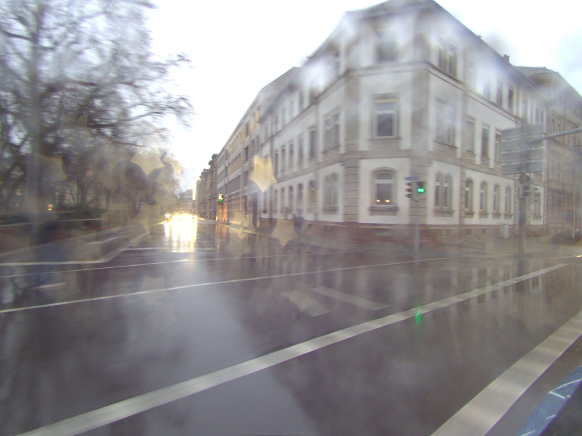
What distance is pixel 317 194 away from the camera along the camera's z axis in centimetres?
2482

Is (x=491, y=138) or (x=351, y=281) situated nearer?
(x=351, y=281)

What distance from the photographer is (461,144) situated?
21.9 meters

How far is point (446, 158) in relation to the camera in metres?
20.6

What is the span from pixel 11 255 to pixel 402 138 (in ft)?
58.1

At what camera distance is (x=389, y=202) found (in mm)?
19846

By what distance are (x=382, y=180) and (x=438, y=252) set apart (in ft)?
17.2

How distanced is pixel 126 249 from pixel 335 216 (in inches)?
489

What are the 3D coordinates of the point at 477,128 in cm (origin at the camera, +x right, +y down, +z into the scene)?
(1199, -555, 2392)

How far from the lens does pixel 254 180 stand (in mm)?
45814

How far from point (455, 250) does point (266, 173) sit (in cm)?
2577

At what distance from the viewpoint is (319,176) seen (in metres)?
24.6

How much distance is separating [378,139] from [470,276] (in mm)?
11078

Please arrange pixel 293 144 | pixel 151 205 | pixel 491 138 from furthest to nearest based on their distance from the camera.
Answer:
pixel 151 205
pixel 293 144
pixel 491 138

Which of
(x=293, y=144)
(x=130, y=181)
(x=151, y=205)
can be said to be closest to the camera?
(x=293, y=144)

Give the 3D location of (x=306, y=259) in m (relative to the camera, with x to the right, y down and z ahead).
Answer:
(1.14, 2.98, 27.03)

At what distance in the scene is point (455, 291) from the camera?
70.3 ft

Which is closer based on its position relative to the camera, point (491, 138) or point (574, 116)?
point (491, 138)

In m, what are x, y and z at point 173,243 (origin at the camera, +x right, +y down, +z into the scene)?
(-5.41, 1.12, 16.31)

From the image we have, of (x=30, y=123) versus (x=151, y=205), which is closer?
(x=30, y=123)

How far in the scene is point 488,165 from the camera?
25.0 m

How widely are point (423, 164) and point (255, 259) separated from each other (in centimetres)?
1154

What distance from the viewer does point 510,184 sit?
2810cm
